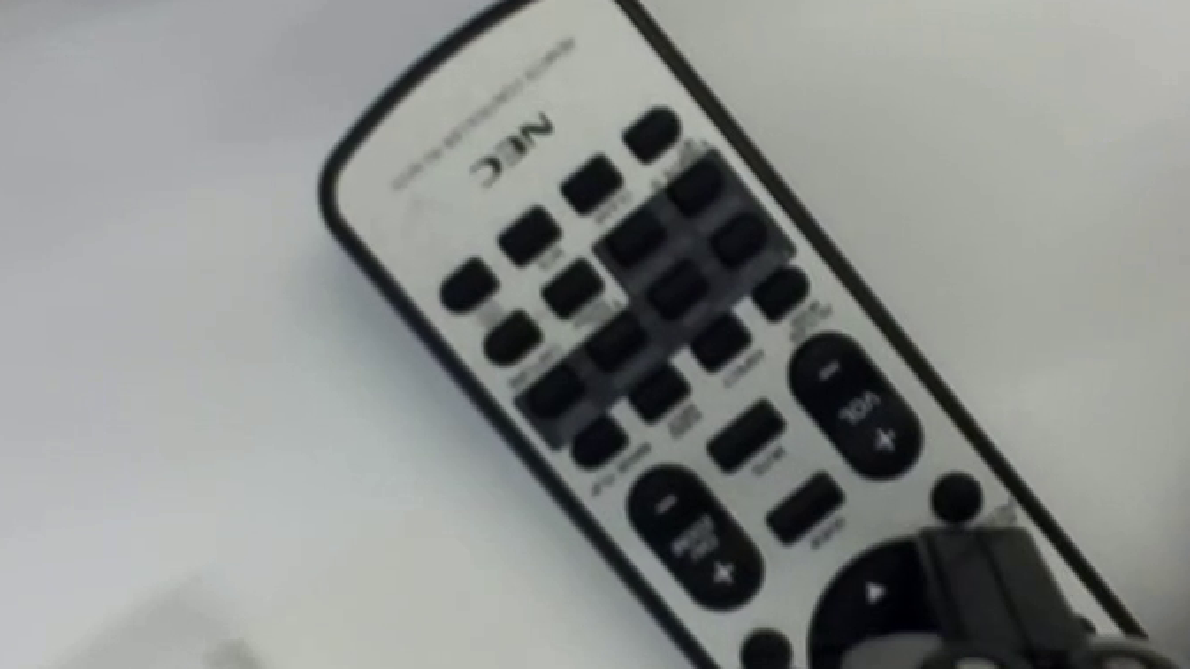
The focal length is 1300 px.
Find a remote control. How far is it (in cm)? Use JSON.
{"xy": [563, 213], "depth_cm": 17.1}
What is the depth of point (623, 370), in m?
0.171
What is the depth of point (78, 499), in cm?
18.7
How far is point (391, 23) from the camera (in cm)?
18.7
